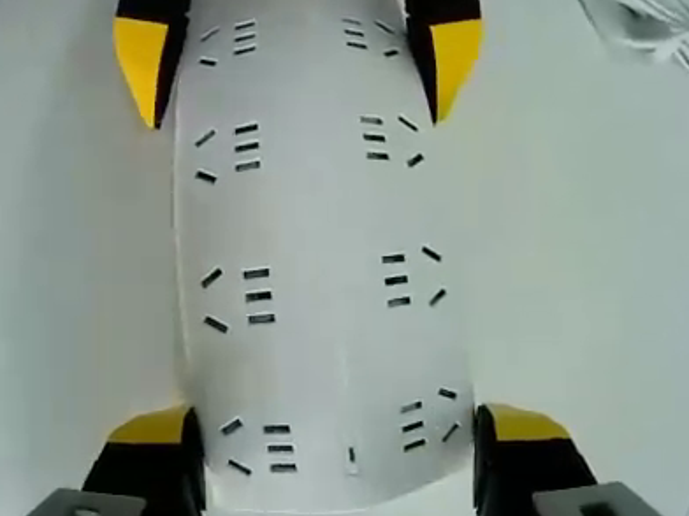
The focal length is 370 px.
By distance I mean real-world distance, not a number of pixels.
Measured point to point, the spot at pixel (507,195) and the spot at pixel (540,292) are 45 millimetres apart.
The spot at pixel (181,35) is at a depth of 113 millimetres.
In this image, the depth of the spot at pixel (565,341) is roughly 147 millimetres.
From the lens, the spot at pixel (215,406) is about 100 millimetres away.
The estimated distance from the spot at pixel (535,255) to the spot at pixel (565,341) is 43 millimetres.
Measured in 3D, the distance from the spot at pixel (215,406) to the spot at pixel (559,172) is 178 millimetres.
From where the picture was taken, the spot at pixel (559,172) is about 158 millimetres away.
